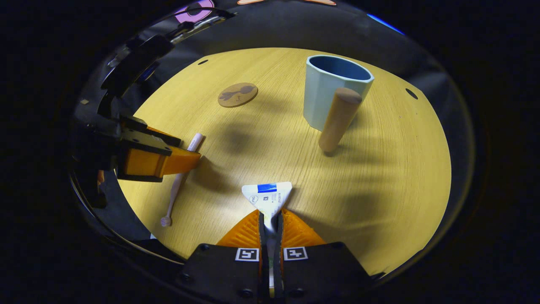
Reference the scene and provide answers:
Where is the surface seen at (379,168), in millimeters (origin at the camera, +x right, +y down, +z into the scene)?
(146, 19, 137)

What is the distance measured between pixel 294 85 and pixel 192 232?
1.099 ft

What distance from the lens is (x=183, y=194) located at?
163 mm

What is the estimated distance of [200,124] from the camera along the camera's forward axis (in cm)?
21.9

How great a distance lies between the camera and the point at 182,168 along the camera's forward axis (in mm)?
149

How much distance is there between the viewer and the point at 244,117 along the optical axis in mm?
208

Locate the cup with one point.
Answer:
(331,95)

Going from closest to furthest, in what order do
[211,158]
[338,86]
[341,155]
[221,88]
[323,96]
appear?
[338,86] → [323,96] → [341,155] → [211,158] → [221,88]

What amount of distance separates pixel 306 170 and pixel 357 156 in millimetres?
74

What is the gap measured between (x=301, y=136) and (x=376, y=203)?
145 mm

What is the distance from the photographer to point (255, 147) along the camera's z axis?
0.179m

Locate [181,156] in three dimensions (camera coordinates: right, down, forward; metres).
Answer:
(-0.107, 0.001, 0.138)

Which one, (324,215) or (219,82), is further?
(219,82)

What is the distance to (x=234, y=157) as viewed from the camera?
17.7 cm

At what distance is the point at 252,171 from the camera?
16.4 centimetres

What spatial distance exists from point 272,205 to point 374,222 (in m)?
0.132

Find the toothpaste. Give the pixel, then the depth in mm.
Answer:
(267, 196), 122 mm

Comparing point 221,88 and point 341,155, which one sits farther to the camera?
point 221,88

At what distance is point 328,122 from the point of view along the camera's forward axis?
105mm
